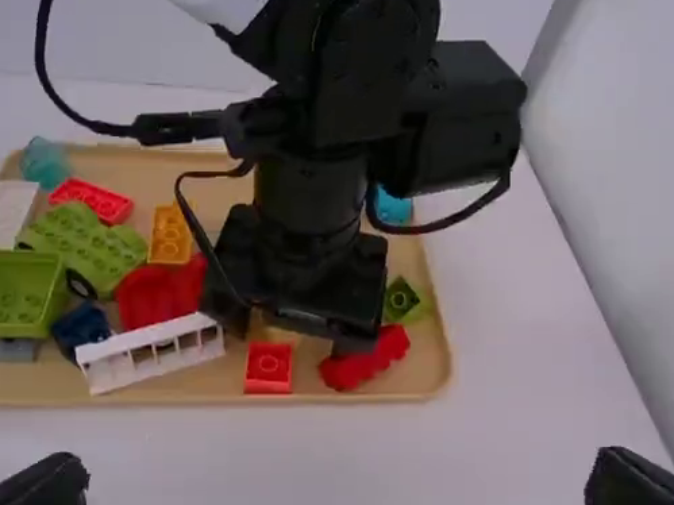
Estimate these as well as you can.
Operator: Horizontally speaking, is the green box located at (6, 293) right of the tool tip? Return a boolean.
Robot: False
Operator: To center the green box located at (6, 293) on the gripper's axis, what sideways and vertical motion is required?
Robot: The in-plane displacement from the gripper axis to the green box located at (6, 293) amounts to 9.5 inches left and 3.9 inches down.
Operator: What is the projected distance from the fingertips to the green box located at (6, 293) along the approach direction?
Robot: Along the gripper's pointing direction, the green box located at (6, 293) lies ahead of the fingertips by 10.5 inches.
